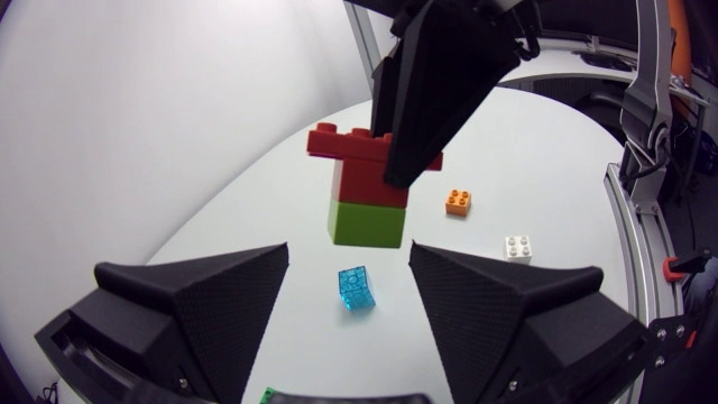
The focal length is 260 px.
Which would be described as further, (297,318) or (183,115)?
(183,115)

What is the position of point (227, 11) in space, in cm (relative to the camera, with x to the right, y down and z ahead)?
(-37.4, -53.2, 59.7)

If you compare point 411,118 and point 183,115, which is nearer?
point 411,118

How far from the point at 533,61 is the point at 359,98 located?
0.920 meters

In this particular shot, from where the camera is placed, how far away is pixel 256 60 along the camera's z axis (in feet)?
2.385

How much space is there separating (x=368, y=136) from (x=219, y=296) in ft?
0.288

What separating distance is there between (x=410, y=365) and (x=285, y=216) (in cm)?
34.5

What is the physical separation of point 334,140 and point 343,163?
0.40 inches

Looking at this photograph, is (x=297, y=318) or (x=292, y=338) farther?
(x=297, y=318)

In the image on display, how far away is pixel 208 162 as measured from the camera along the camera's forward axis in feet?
2.120

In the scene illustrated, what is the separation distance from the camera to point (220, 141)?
2.202ft

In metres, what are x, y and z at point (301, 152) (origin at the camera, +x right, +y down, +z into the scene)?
(-0.127, -0.085, 0.697)

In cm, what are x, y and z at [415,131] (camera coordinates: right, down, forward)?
(2.8, -2.1, 10.1)

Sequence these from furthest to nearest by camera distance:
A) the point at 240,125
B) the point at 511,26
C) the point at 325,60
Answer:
the point at 325,60 → the point at 240,125 → the point at 511,26

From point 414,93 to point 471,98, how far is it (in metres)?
0.027

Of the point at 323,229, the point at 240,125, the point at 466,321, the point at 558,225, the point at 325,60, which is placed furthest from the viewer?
the point at 325,60

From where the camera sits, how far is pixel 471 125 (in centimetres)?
54.1

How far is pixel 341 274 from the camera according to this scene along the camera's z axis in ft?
0.894

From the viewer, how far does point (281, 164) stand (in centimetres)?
67.5

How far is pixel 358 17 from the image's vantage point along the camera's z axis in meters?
0.759

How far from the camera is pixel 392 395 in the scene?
173 millimetres

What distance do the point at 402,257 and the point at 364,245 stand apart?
222 mm

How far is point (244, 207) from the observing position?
1.797 ft
